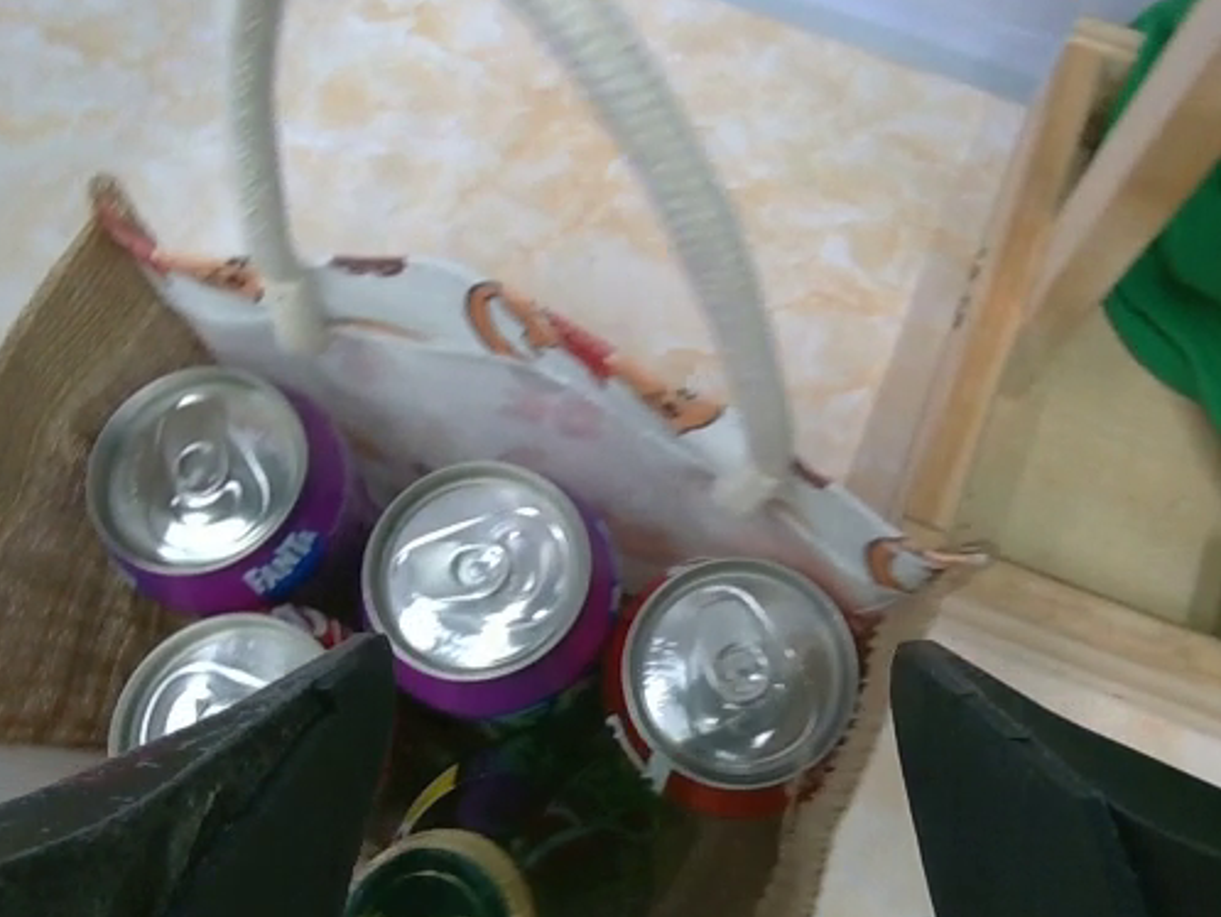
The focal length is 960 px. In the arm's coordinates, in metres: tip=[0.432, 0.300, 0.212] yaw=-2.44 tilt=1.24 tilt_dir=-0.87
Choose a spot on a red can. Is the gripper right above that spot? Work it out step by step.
Red can: pixel (734, 658)
Going straight down, the gripper lands at: (642, 725)
Gap right in the picture ~ 0.021 m
Gap up in the picture ~ 0.015 m
Picture right, in the arm's axes = (cos(yaw), sin(yaw)) = (cos(-2.44), sin(-2.44)) = (-0.764, -0.645)
Picture up, in the arm's axes = (-sin(yaw), cos(yaw)) = (0.645, -0.764)
Move = gap right * picture right + gap up * picture up = 0.021 * (-0.764, -0.645) + 0.015 * (0.645, -0.764) = (-0.006, -0.025) m
Goal = tip + move = (0.432, 0.300) + (-0.006, -0.025) = (0.426, 0.275) m
Distance to move = sqrt((-0.006)**2 + (-0.025)**2) = 0.026 m
Lined up (within 0.02 m)? 0.026 >= 0.02, so no
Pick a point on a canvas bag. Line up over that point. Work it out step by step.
Canvas bag: pixel (15, 636)
Going straight down, the gripper lands at: (642, 725)
Gap right in the picture ~ -0.149 m
Gap up in the picture ~ 0.020 m
Picture right, in the arm's axes = (cos(yaw), sin(yaw)) = (cos(-2.44), sin(-2.44)) = (-0.764, -0.645)
Picture up, in the arm's axes = (-sin(yaw), cos(yaw)) = (0.645, -0.764)
Move = gap right * picture right + gap up * picture up = -0.149 * (-0.764, -0.645) + 0.020 * (0.645, -0.764) = (0.127, 0.081) m
Goal = tip + move = (0.432, 0.300) + (0.127, 0.081) = (0.559, 0.381) m
Distance to move = sqrt(0.127**2 + 0.081**2) = 0.151 m
Lined up already (within 0.02 m)? 0.151 >= 0.02, so no
